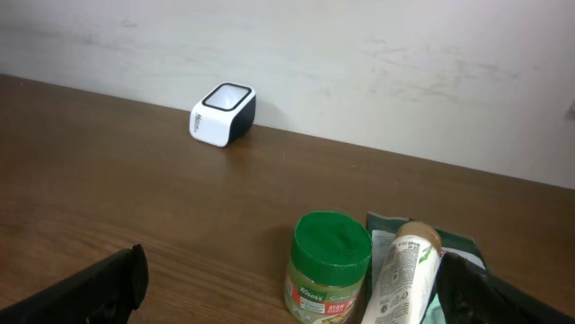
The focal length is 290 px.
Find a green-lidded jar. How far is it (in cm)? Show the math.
Pixel: (332, 241)
Endpoints: (290, 261), (363, 275)
Apparent span = √((363 − 290)² + (275 − 261)²) = 74 px
Physical span ≈ 5.9 cm
Depth = focal length × physical span ÷ apparent span = 290 × 5.9 ÷ 74 = 23.1 cm
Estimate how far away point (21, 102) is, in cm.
63.9
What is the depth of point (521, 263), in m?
0.363
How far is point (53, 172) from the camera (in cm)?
42.8
